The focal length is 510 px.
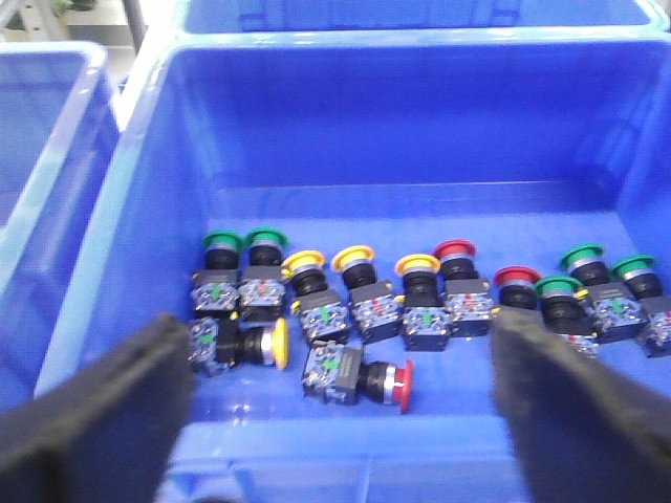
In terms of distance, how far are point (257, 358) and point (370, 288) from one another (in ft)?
0.345

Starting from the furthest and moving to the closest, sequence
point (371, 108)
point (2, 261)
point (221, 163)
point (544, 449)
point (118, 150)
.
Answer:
point (221, 163) → point (371, 108) → point (118, 150) → point (2, 261) → point (544, 449)

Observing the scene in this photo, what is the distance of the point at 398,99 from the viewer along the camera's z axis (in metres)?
0.449

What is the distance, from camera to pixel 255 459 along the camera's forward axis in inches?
8.28

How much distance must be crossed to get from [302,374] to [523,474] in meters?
0.313

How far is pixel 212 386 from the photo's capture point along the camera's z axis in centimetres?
38.9

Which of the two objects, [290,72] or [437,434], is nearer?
[437,434]

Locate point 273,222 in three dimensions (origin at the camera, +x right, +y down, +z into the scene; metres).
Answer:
(-0.061, -0.005, 0.498)

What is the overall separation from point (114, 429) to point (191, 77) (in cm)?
38.7

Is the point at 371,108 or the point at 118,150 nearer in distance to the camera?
the point at 118,150

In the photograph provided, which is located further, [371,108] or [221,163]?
[221,163]

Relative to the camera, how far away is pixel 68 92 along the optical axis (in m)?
0.432

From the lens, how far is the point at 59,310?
0.315m

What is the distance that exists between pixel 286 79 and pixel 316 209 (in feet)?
0.441

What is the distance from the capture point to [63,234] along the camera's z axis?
0.313 metres

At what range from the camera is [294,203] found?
1.685 feet

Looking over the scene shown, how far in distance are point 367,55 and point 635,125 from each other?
0.836ft

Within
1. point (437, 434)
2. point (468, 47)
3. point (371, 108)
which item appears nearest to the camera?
point (437, 434)

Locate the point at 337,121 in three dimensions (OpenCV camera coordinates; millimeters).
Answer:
(1, -97, 465)

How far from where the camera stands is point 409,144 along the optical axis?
0.489m

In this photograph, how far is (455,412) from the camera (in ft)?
1.255

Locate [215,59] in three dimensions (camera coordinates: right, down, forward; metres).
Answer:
(-0.097, -0.135, 0.414)

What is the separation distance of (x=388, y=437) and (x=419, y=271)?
0.225 meters
